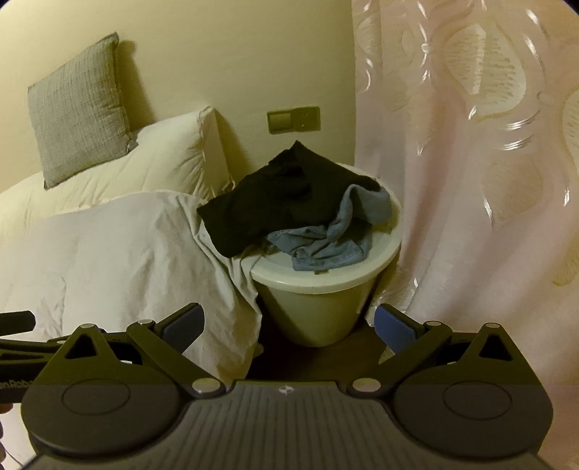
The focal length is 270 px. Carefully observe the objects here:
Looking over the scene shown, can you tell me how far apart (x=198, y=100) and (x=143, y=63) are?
8.99 inches

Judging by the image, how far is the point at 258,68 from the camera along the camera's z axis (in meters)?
0.674

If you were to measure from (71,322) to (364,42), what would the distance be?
3.214 ft

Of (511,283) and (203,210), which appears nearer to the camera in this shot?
(511,283)

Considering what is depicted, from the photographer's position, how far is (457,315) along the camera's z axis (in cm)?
43.7

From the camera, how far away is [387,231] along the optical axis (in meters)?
0.630

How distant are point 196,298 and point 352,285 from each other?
0.331 m

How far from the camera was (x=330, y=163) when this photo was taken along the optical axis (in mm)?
629

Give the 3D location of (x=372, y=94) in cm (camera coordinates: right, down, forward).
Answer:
(22.2, -39.9, 59.8)

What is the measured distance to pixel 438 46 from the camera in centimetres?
30.1

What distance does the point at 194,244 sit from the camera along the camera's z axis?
61.8 cm

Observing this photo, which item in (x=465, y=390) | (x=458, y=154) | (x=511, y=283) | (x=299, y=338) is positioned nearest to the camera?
(x=465, y=390)

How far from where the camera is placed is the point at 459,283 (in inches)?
16.19

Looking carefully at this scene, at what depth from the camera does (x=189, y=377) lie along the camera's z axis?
0.061 meters

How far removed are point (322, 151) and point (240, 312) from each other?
0.606 metres

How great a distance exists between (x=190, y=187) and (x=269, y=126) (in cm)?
32.1

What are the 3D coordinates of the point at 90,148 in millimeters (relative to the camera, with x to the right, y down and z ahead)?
(-569, -295, 604)

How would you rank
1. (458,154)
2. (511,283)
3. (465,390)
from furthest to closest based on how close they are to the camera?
1. (458,154)
2. (511,283)
3. (465,390)

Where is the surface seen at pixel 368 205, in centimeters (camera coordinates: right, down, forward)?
(17.1, -9.3, 54.8)

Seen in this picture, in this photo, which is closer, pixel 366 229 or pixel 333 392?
pixel 333 392

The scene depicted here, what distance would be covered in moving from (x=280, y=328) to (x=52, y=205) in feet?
2.992

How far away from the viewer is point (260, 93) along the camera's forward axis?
0.733 m

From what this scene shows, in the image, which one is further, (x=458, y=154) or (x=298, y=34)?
(x=298, y=34)
